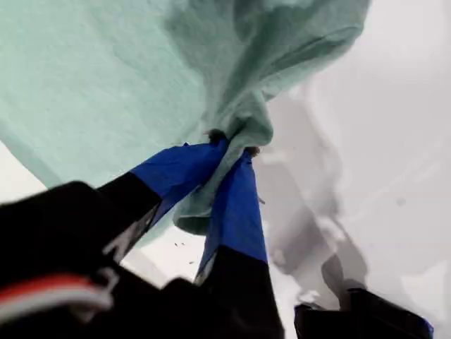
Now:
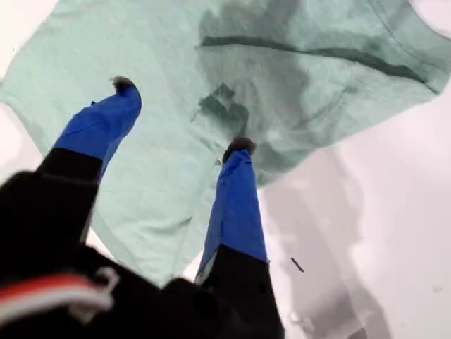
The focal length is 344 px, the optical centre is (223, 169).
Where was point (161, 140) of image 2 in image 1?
[92, 74]
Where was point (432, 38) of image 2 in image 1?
out of view
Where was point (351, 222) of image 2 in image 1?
[304, 138]
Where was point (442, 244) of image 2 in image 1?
[404, 147]
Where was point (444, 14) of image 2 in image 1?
out of view
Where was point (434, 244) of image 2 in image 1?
[395, 149]
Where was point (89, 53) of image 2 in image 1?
out of view
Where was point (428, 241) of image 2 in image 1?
[388, 147]
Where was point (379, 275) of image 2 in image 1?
[342, 193]
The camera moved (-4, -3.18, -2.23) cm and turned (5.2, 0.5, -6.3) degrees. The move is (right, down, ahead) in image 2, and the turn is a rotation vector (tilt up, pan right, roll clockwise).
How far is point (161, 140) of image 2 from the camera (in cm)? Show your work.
Same point in image 1: (92, 74)
Lens distortion: small
Corrected for the turn = (92, 74) rotated by (-5.2, -0.5, 6.3) degrees = (101, 93)
Disparity in x = 101 − 161 = -60 px
Pixels from centre = 101 − 223 = -122 px
Depth = (focal length × move right − pixels from centre × move ahead) ÷ disparity = (344 × (-4) − (-122) × (-2.23)) ÷ (-60) = (-1376 − 272.06) ÷ (-60) = -1648.06 ÷ (-60) = 27.5 cm
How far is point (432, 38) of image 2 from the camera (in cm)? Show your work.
Same point in image 1: out of view, so can't triangulate
Depth ≈ 18.5 cm
